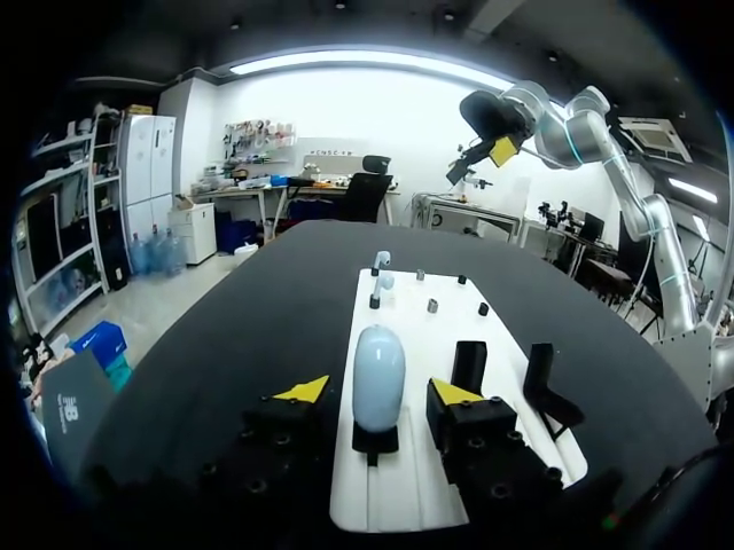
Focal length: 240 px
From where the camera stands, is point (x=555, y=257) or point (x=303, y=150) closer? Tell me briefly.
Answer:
Point (x=303, y=150), I think.
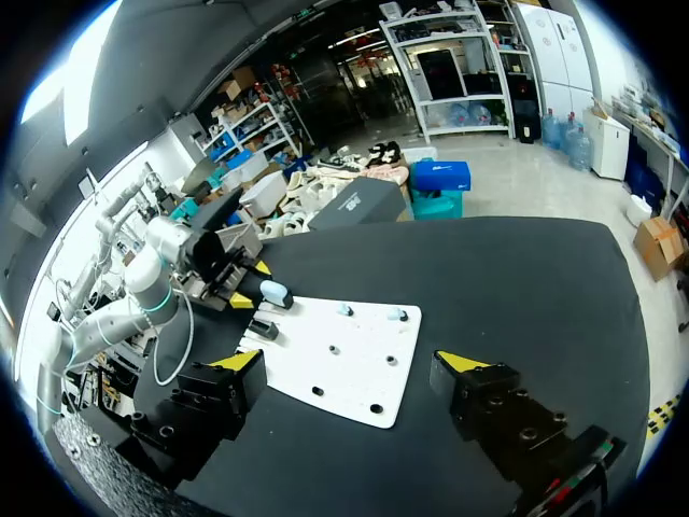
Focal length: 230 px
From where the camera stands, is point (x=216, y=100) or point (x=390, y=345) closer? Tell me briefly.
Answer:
Point (x=390, y=345), I think.
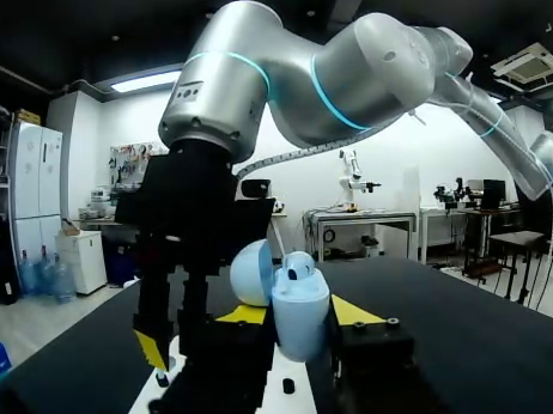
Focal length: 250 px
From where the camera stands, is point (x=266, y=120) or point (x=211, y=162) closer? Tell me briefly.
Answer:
Point (x=211, y=162), I think.
